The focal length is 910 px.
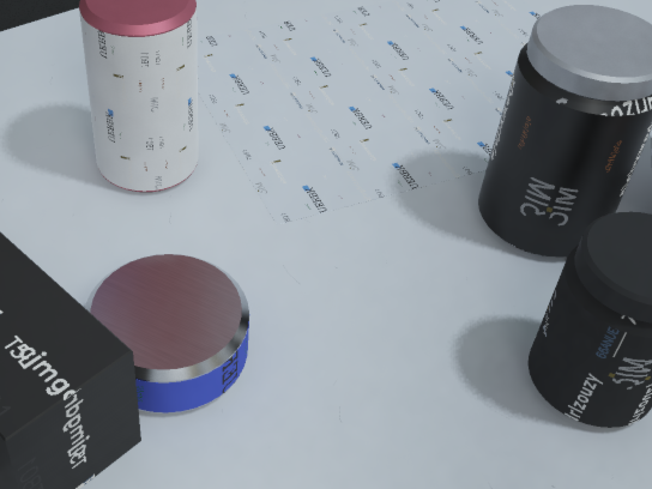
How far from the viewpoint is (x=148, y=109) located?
0.52 metres

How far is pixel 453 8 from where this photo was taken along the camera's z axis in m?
0.76

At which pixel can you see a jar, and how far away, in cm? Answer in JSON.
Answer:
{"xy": [573, 125], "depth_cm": 48.8}

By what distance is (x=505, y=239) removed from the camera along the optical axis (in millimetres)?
559

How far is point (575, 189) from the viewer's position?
1.695 ft

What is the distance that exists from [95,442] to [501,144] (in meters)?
0.28

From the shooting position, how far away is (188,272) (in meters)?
0.48

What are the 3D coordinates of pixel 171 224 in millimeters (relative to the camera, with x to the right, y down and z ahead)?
(-94, -12, 553)

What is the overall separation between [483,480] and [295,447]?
0.09m

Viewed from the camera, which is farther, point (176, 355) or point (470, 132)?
point (470, 132)

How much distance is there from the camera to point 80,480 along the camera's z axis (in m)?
0.42

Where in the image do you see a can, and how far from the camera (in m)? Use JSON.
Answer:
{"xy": [176, 328], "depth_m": 0.452}

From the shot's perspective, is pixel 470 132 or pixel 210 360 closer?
pixel 210 360

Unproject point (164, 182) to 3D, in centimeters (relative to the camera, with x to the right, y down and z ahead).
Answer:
(-10.1, -3.9, 56.4)

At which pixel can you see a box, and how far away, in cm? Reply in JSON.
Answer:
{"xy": [13, 366], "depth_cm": 38.1}

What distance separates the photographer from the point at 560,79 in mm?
480

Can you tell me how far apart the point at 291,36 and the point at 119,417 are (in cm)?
38.6

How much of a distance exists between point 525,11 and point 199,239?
1.217 feet

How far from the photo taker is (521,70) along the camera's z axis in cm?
50.2
